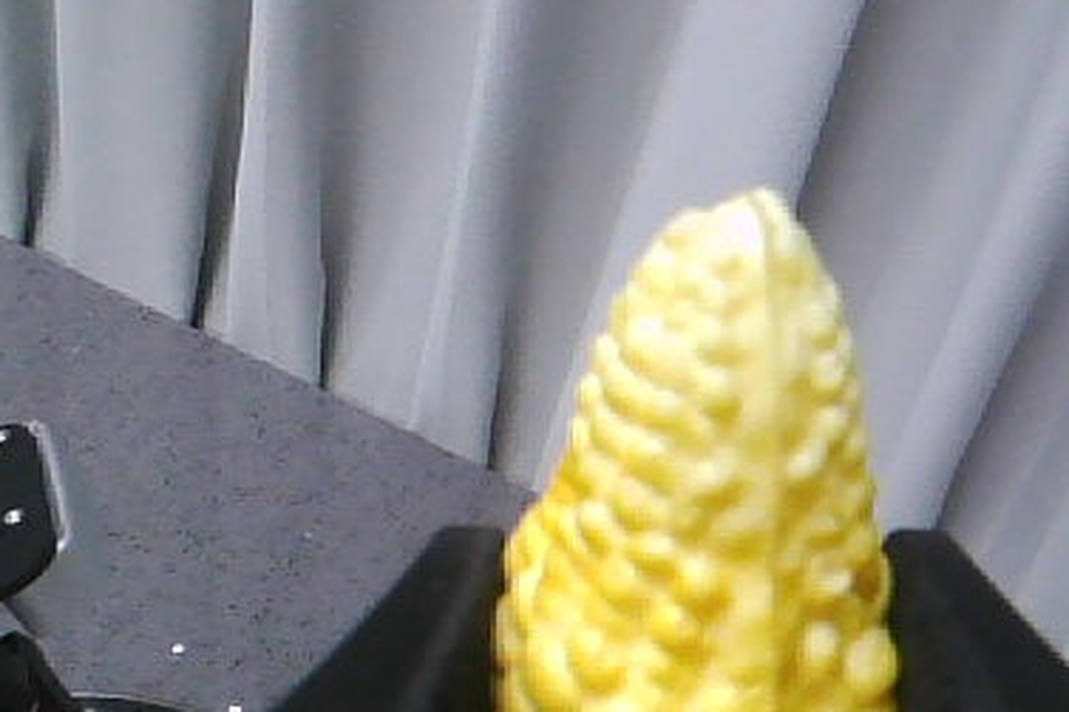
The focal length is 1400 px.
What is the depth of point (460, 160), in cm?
70.6
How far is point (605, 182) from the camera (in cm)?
71.4
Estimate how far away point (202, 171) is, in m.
0.808
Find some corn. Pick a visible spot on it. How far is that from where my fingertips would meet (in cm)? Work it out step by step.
Where the fingertips would meet: pixel (701, 633), depth: about 12.0 cm
Corn: pixel (693, 651), depth: about 9.9 cm
Ahead = object depth - fingertip depth = 9.9 - 12.0 = -2.1 cm
Right of the fingertips: about -0.1 cm
Down from the fingertips: about -0.4 cm
Straight-line distance = sqrt(ahead^2 + right^2 + down^2) = sqrt((-2.1)^2 + (-0.1)^2 + (-0.4)^2) = 2.1 cm
